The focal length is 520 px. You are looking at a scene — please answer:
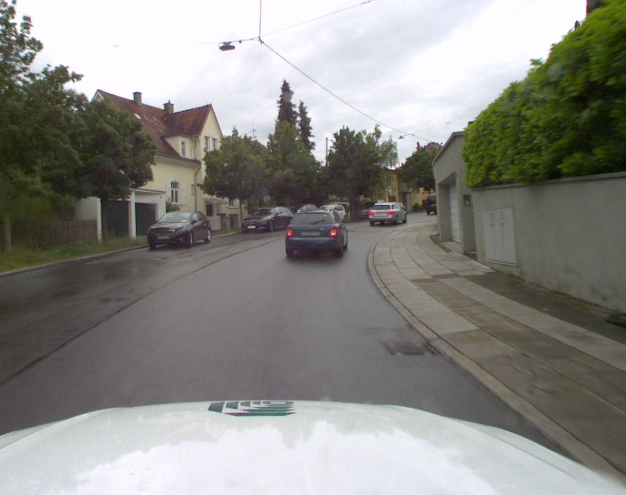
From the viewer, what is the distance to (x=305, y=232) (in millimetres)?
15076

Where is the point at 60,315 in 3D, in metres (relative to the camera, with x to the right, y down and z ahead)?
(-3.80, 1.00, 7.44)

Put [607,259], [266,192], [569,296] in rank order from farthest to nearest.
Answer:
[266,192] → [569,296] → [607,259]

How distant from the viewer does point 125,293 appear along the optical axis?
9.46 meters

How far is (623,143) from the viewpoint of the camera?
22.5ft

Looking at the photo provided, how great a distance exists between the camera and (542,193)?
349 inches

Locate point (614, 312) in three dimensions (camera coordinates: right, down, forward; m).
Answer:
(3.30, 0.68, 6.47)

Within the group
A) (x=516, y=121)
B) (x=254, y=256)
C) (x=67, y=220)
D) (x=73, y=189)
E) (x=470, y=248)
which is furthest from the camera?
(x=67, y=220)

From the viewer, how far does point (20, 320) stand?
7.21 metres

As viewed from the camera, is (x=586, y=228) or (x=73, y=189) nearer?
(x=586, y=228)

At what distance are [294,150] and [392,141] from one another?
87.7 ft

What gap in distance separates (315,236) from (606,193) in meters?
8.80

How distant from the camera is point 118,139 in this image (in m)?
18.5

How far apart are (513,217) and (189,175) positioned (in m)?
32.0

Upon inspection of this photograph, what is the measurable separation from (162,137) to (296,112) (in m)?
16.9

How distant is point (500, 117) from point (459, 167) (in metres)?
4.91

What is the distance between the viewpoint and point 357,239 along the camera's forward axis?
77.9 ft

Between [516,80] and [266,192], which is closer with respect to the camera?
[516,80]

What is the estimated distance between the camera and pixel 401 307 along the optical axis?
8.13 metres

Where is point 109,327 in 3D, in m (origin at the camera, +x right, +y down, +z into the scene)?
(-2.66, 1.00, 6.52)

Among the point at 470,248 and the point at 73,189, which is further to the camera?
the point at 73,189

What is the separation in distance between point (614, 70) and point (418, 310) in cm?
376

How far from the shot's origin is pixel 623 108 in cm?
642
